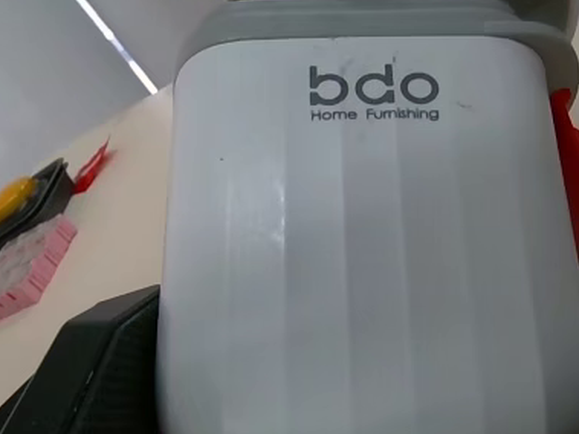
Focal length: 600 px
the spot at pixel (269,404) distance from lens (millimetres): 71
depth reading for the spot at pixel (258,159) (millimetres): 84
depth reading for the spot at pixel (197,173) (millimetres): 88
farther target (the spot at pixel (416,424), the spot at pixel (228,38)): spot at pixel (228,38)
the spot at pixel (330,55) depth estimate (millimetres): 91
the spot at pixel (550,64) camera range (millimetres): 97
